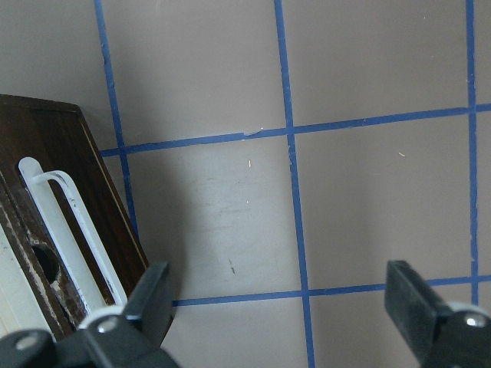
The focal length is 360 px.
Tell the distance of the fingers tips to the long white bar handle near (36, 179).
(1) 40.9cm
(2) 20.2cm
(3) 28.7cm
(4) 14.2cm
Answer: 3
